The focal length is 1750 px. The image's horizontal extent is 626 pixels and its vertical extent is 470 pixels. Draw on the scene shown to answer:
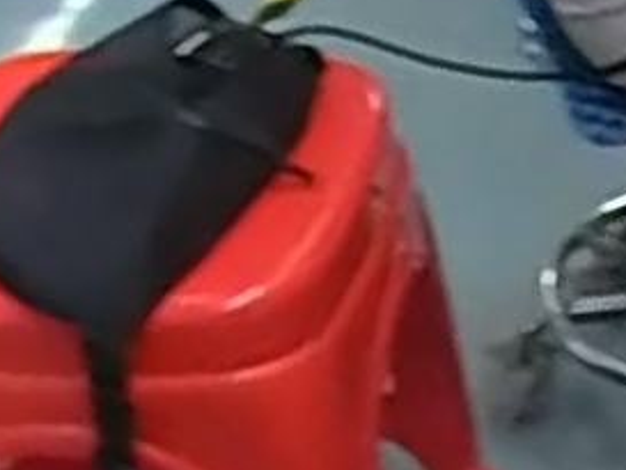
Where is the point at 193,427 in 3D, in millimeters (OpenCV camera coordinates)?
(-65, 106, 972)

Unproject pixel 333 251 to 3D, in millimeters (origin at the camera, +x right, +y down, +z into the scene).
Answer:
(12, 9, 1039)

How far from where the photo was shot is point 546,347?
1555mm

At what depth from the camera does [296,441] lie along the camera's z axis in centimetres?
103.7

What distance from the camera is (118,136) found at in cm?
101.1

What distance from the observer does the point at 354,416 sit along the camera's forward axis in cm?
108.0

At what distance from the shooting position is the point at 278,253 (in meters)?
1.00

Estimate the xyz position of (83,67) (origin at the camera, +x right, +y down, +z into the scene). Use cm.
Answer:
(-13.1, -9.7, 104.2)

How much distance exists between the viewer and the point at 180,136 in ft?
3.29

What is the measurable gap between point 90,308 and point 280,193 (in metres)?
0.14

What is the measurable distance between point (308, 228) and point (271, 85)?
93 millimetres

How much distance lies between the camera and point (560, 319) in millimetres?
1545

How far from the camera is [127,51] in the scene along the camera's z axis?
1.07 m

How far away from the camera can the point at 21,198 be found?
0.98m
